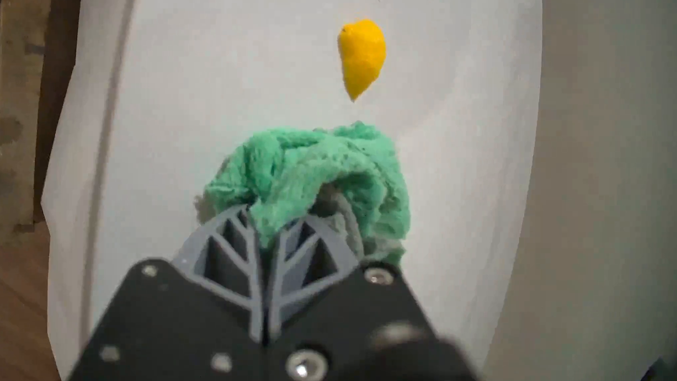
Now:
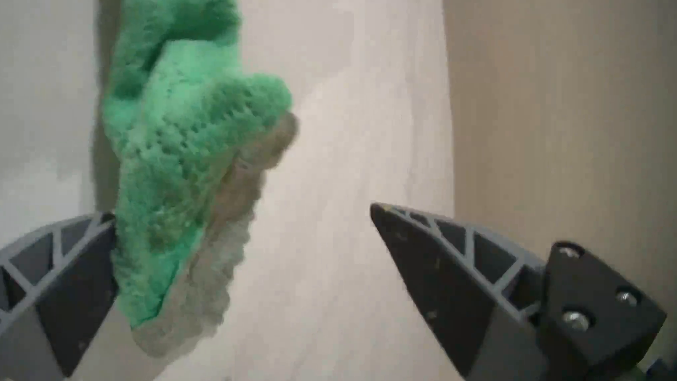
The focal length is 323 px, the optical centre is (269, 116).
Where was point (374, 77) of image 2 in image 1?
[470, 219]
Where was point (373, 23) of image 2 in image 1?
[482, 165]
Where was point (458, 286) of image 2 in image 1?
on the gripper
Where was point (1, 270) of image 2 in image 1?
on the gripper
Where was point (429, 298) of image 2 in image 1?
on the gripper
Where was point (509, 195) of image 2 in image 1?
[552, 313]
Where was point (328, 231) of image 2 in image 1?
hidden
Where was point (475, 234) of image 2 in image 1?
on the gripper
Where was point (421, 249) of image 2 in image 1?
on the gripper
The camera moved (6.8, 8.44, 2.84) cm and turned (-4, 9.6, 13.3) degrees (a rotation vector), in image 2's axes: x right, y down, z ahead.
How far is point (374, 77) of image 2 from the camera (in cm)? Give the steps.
In image 1: (470, 219)
Lens distortion: too large to triangulate
Estimated depth ≈ 34.7 cm
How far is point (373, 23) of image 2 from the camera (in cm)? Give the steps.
In image 1: (482, 165)
Lens distortion: too large to triangulate
Estimated depth ≈ 35.1 cm
